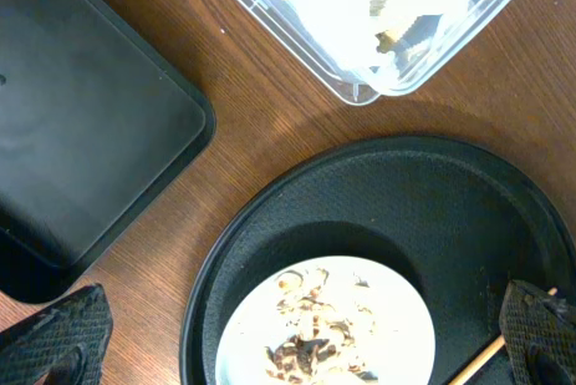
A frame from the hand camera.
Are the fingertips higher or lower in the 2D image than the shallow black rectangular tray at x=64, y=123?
Lower

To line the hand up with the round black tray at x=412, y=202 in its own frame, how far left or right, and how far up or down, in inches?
3.4 inches to the right; 4.4 inches down

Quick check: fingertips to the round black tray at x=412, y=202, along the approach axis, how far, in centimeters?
Roughly 22.6 centimeters

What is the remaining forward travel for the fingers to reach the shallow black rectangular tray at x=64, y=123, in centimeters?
Roughly 20.2 centimeters

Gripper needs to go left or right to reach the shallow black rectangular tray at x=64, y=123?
Left

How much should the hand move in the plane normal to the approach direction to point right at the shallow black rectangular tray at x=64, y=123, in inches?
7.0 inches to the left; 1.2 inches down

